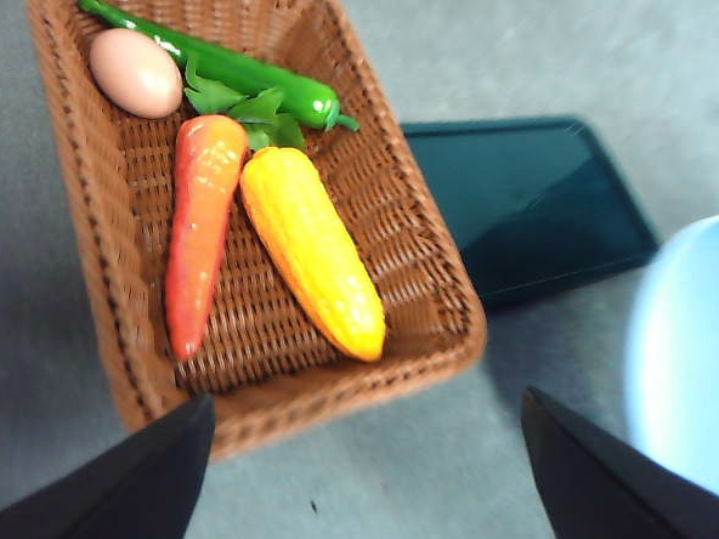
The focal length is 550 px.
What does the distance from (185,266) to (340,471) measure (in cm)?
14.5

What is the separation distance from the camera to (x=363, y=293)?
12.11 inches

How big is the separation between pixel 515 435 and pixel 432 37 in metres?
0.376

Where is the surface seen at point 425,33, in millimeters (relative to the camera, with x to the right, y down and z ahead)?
(64, -227, 532)

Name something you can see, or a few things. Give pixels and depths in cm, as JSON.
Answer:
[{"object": "orange-yellow cob", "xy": [311, 249], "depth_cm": 30.8}]

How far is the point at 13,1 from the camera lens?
0.376 m

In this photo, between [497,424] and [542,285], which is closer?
[497,424]

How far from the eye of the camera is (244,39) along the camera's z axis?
0.409m

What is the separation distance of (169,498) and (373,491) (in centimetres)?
23.9

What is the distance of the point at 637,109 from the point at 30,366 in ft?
2.048

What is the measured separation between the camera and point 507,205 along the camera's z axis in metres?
0.461

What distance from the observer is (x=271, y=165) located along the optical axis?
1.048 feet

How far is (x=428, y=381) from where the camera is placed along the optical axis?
0.293 m

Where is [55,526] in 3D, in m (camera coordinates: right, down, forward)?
(-0.040, 0.034, 0.073)

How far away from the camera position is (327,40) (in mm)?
400

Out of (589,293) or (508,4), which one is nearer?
(589,293)

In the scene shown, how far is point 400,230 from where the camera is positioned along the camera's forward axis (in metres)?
0.350

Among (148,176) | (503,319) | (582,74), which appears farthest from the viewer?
(582,74)
